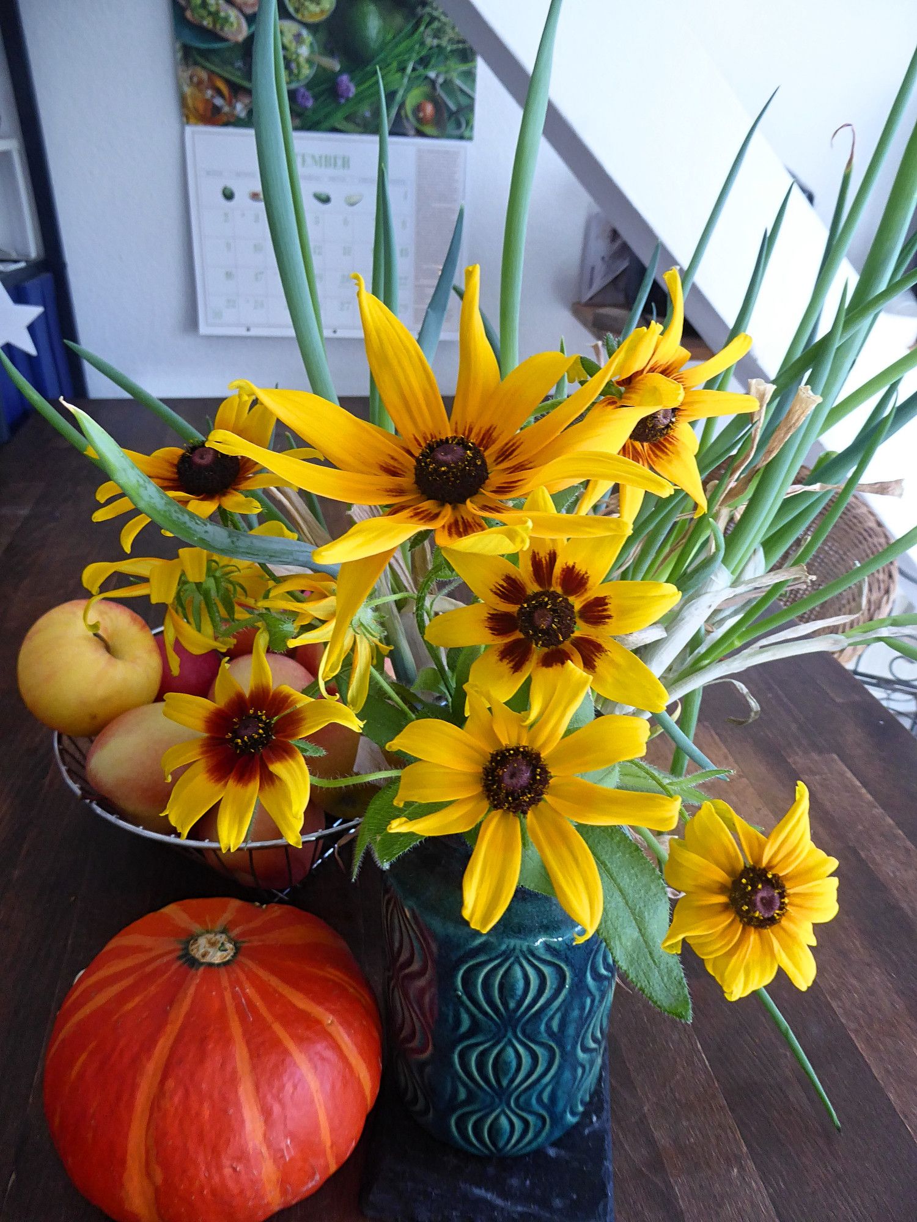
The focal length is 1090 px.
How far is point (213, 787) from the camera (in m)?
0.387
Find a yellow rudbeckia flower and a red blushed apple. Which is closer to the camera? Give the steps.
Yellow rudbeckia flower: at (439, 453), depth ≈ 34.5 cm
Red blushed apple: at (87, 666), depth ≈ 61.7 cm
Compare the depths: 34.5 < 61.7
Answer: yellow rudbeckia flower
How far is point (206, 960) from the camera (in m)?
0.475
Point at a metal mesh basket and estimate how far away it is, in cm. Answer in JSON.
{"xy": [209, 848], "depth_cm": 53.1}
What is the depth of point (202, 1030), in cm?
45.2
